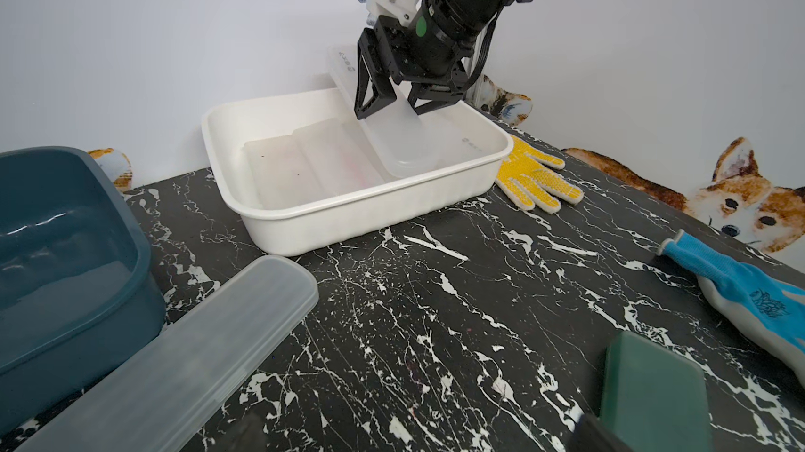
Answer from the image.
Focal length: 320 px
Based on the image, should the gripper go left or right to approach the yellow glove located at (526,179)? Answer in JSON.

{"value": "right"}

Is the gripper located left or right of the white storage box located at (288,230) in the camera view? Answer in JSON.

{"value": "right"}

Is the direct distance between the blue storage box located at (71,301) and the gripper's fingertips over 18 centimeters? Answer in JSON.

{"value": true}

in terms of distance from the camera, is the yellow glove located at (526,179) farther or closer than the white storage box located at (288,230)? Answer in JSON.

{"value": "farther"}

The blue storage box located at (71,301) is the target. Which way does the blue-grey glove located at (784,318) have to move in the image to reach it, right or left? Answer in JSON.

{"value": "left"}

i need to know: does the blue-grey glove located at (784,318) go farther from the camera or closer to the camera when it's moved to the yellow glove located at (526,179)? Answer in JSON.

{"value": "farther"}

